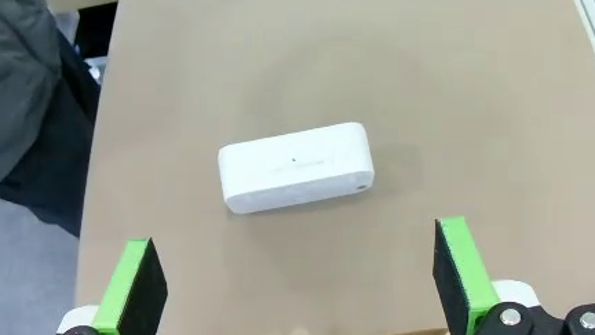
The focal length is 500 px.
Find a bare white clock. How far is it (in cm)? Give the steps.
Location: (298, 166)
Edge pixels: (220, 183), (369, 155)
Span in pixels = √((369 - 220)² + (183 - 155)²) = 152 px
Actual span ≈ 13.1 cm
Distance = focal length × actual span / span in pixels = 500 × 13.1 / 152 = 43.1 cm
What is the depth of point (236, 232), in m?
0.47
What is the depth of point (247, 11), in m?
0.60
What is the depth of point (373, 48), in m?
0.56
